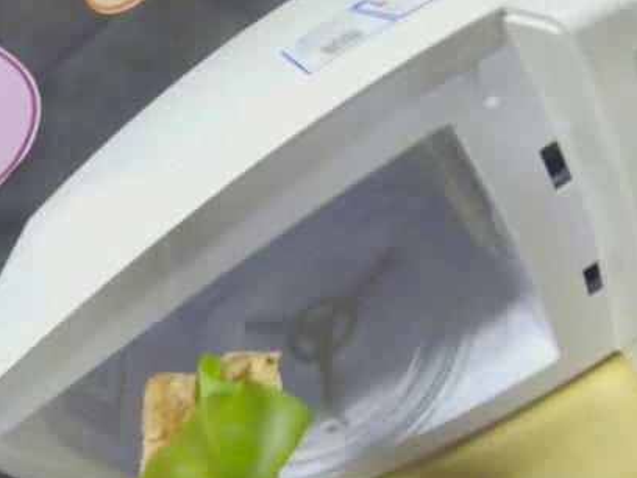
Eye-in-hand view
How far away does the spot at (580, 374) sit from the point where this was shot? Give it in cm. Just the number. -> 28.9
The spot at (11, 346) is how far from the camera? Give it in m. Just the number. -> 0.191
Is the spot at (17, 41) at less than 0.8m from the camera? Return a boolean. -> True
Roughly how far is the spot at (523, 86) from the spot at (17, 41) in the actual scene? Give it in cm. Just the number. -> 44.1
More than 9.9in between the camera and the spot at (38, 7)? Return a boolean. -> True
